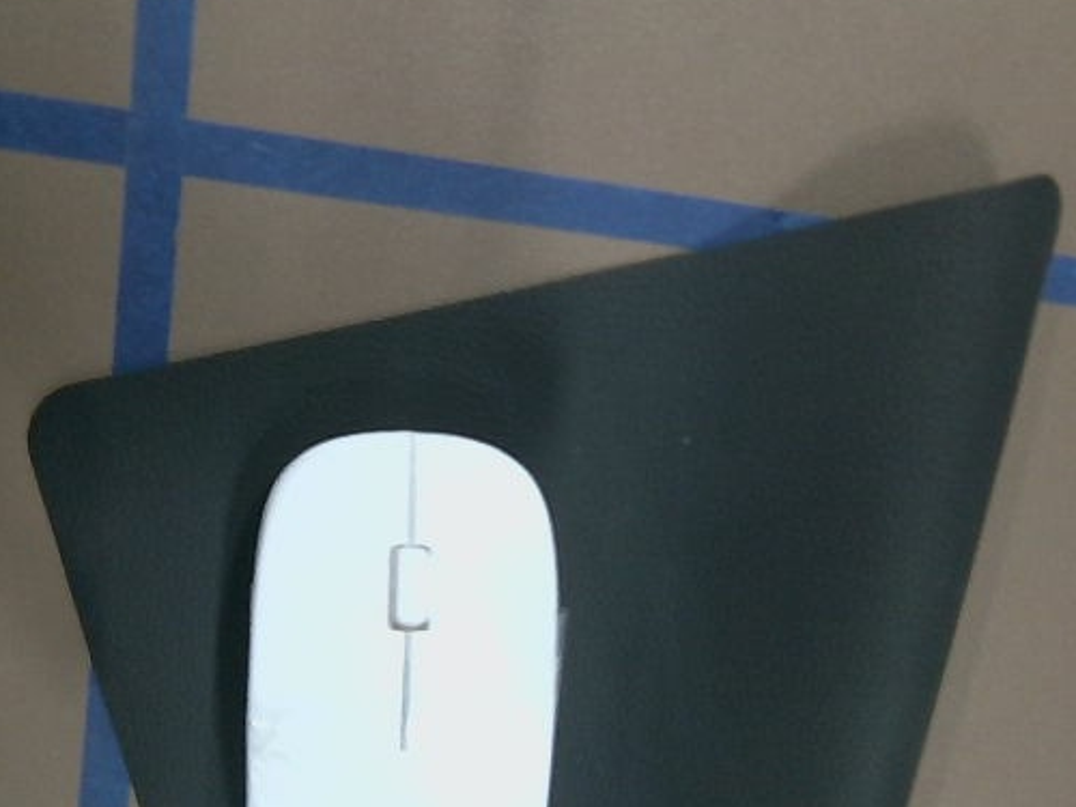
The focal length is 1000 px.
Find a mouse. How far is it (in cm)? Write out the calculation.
Pixel: (403, 644)
Endpoints: (249, 696), (556, 708)
Size in pixels = √((556 − 249)² + (708 − 696)²) = 307 px
True size ≈ 5.7 cm
Depth = focal length × true size / size in pixels = 1000 × 5.7 / 307 = 18.6 cm
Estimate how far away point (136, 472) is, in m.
0.19
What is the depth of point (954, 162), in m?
0.20
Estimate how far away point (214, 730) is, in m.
0.20
